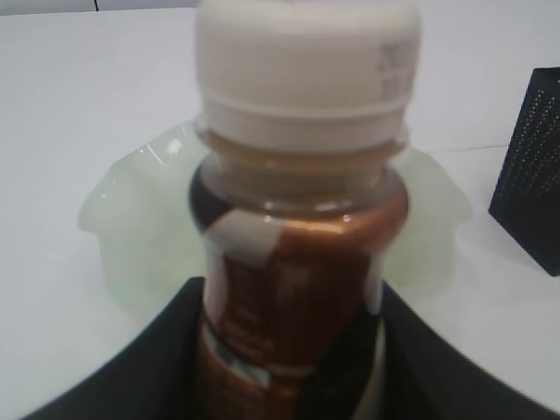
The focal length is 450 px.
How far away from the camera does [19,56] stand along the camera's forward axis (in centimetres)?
63.7

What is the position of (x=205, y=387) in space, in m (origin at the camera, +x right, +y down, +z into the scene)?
(-0.014, 0.034, 0.090)

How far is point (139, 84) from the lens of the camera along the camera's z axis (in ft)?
1.811

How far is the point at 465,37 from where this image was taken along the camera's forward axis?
0.702 m

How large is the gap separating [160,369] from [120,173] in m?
0.228

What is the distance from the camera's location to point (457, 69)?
593mm

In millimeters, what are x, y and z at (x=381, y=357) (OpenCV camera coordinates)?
(21, 30, 95)

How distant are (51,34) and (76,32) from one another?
0.039 meters

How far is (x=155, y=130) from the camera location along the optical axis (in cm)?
45.4

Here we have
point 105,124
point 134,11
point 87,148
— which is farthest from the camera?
point 134,11

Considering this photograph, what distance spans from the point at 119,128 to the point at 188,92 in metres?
0.109

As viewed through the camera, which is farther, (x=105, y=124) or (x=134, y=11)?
(x=134, y=11)

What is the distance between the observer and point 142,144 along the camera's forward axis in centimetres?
43.0

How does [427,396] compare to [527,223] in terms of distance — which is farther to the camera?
[527,223]

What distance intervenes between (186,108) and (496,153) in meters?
0.316

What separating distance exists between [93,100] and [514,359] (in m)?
0.476

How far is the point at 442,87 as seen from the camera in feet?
1.786

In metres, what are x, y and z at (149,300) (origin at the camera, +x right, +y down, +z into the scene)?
(-0.074, 0.051, 0.263)

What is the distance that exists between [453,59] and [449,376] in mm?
629

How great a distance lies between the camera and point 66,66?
604 millimetres

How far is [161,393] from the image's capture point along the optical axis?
0.073 meters

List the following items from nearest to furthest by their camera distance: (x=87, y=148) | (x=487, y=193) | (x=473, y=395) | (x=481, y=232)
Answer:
(x=473, y=395)
(x=481, y=232)
(x=487, y=193)
(x=87, y=148)

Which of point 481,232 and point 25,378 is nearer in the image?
point 25,378
